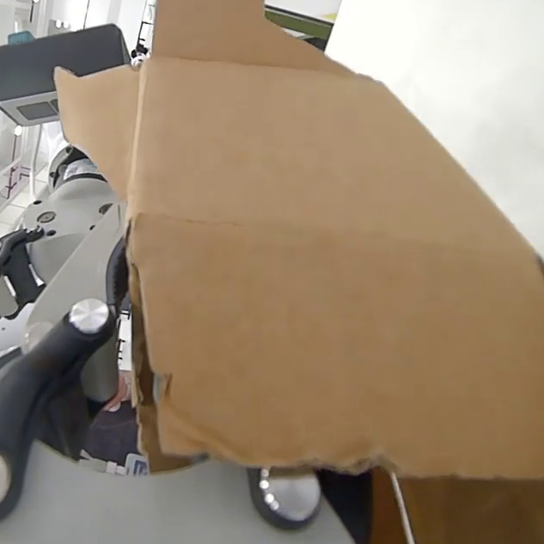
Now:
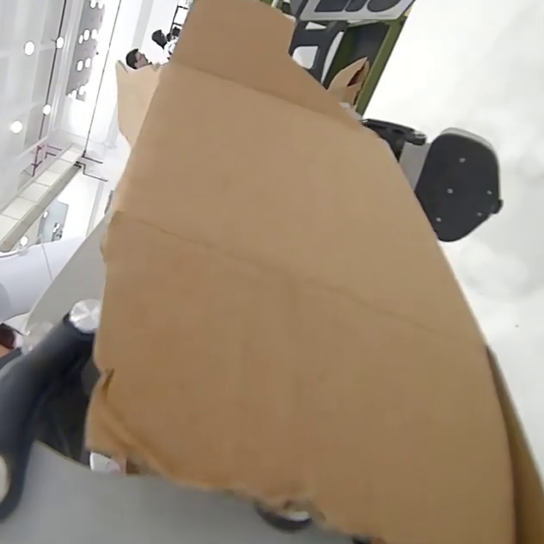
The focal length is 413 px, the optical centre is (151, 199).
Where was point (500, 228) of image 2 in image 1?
hidden
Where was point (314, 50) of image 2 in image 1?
hidden
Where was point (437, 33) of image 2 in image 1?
[361, 54]
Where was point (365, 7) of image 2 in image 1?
moved
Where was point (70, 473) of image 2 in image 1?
on the gripper
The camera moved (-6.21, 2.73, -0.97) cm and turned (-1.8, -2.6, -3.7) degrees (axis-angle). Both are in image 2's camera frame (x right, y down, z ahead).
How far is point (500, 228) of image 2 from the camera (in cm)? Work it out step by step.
Match in image 1: hidden, so can't triangulate
Estimated depth ≈ 32.5 cm
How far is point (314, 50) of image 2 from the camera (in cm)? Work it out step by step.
Match in image 1: hidden, so can't triangulate
Estimated depth ≈ 30.8 cm
